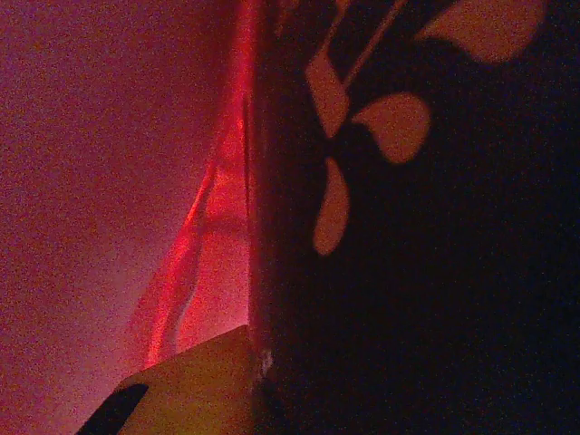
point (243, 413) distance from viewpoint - 6 cm
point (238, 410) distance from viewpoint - 6 cm
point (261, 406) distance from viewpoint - 6 cm
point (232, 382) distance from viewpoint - 6 cm
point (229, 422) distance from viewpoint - 5 cm
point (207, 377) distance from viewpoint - 7 cm
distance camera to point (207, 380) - 7 cm
